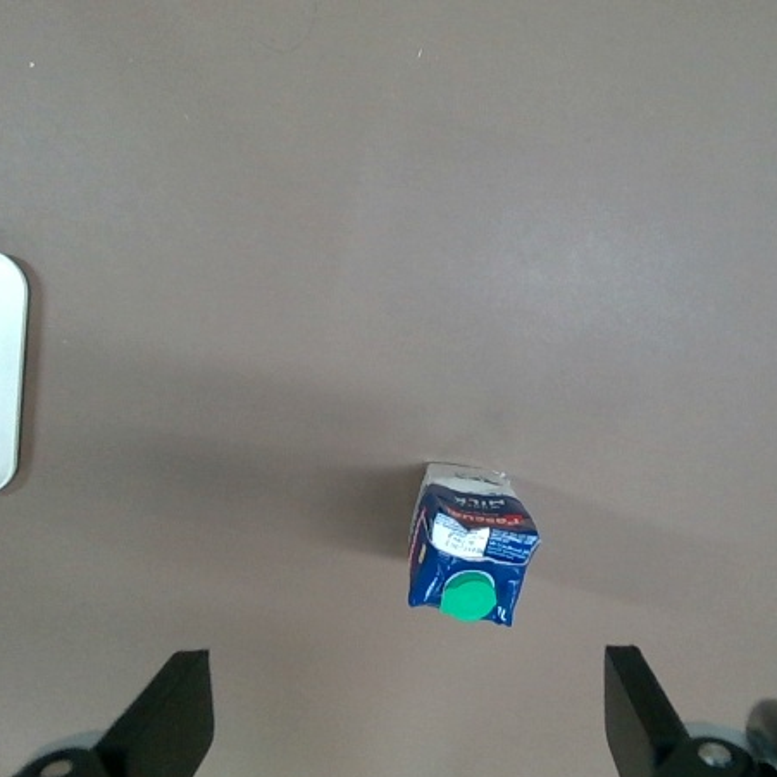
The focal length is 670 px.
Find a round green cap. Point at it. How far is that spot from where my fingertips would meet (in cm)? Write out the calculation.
Where the fingertips would meet: pixel (408, 659), depth: about 16.4 cm
Round green cap: pixel (469, 598), depth: about 41.3 cm
Forward = object depth - fingertip depth = 41.3 - 16.4 = 24.9 cm
Right of the fingertips: about 2.1 cm
Down from the fingertips: about 5.3 cm
Distance = sqrt(forward^2 + right^2 + down^2) = sqrt(24.9^2 + 2.1^2 + 5.3^2) = 25.5 cm
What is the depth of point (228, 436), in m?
0.605
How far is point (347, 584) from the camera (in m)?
0.625
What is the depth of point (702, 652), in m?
0.632
